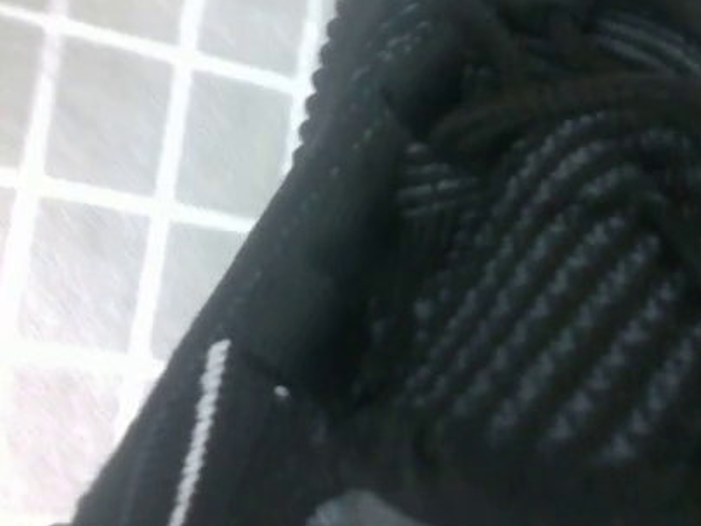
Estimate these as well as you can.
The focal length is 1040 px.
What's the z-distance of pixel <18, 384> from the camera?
It's about 31.5 centimetres away.
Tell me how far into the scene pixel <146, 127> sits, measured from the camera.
About 33.2 centimetres.
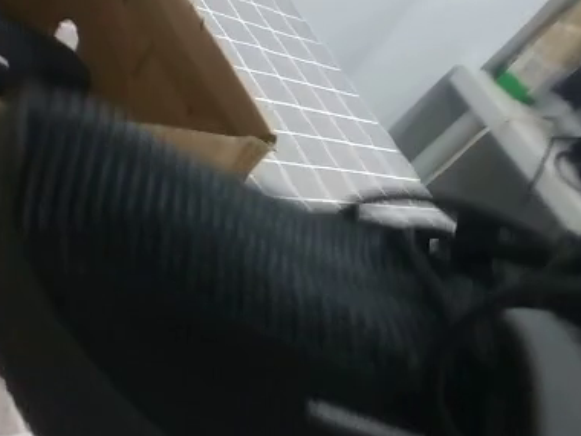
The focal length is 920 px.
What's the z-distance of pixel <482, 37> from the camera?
It's about 138.9 centimetres away.
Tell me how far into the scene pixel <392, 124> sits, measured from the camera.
About 146.4 centimetres.
